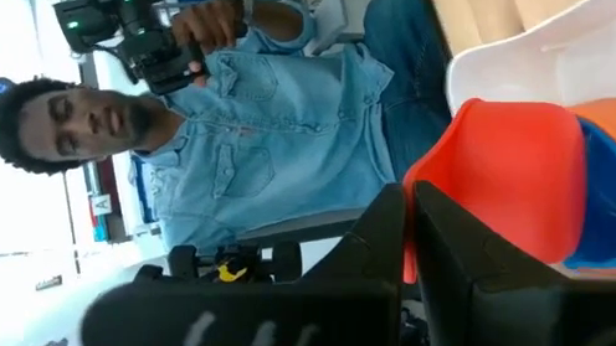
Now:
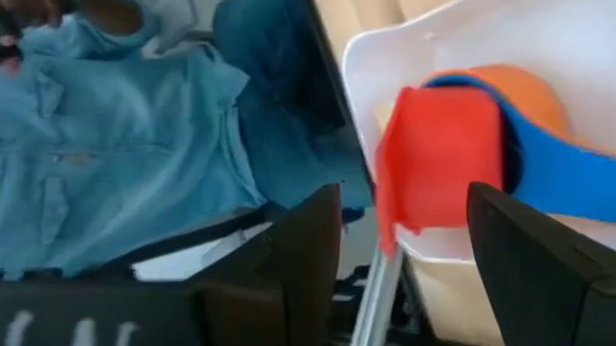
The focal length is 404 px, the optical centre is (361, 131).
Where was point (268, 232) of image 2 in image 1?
on the gripper
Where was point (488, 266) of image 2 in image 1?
on the gripper
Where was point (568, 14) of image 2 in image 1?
out of view
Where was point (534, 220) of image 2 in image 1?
on the gripper
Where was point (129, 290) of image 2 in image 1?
on the gripper
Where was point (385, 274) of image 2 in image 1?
hidden
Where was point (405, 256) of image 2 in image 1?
hidden
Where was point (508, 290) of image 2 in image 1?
on the gripper
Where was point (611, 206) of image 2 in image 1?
out of view
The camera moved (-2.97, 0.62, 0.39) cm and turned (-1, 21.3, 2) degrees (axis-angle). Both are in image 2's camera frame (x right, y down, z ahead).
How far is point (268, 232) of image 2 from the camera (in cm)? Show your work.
In image 1: it moves with the camera, so can't triangulate
Depth by eye: about 7.5 cm
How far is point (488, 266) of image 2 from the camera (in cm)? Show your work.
In image 1: it moves with the camera, so can't triangulate
Depth by eye: about 9.1 cm
